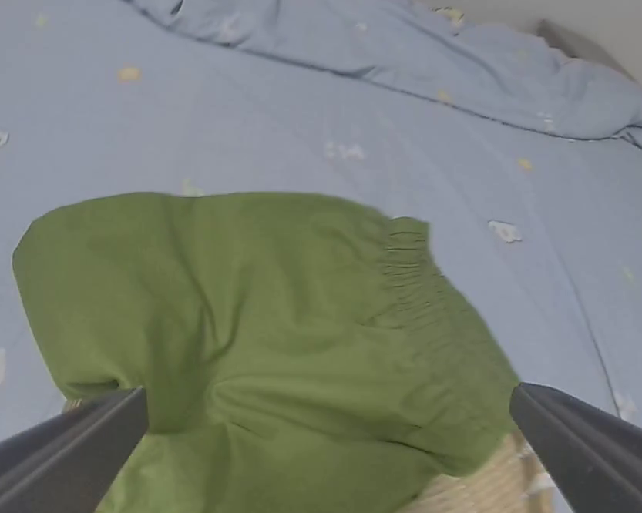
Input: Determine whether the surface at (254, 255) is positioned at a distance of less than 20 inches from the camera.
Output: Yep.
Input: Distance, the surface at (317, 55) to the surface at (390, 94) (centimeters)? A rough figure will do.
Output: About 13 centimeters.
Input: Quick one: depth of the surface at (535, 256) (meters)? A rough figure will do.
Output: About 0.47 meters.
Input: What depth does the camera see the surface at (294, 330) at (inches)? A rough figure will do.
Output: About 10 inches.
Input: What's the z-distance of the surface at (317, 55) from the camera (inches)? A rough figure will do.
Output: About 23 inches.
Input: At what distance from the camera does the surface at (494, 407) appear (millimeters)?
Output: About 224 millimeters.
